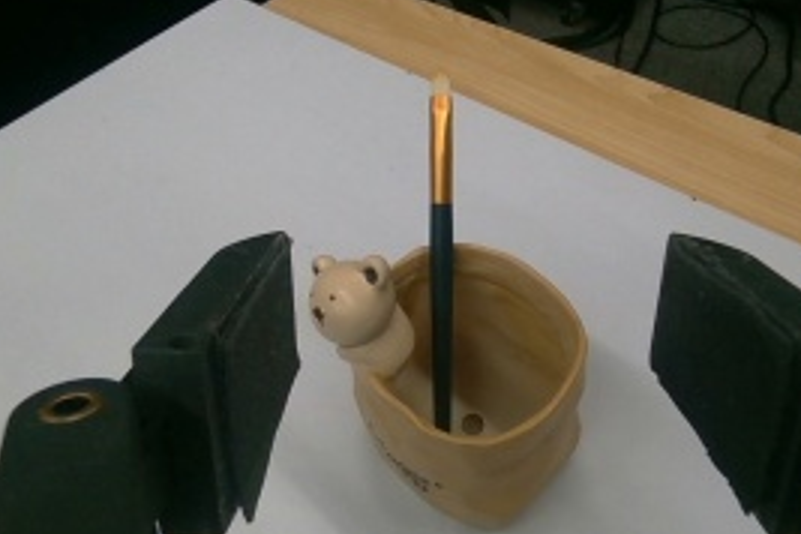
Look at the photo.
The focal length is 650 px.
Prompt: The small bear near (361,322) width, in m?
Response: 0.029

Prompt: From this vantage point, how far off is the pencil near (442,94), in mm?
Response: 211

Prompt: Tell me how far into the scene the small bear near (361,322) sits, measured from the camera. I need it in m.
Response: 0.193

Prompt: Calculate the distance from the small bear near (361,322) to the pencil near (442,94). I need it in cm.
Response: 7.8

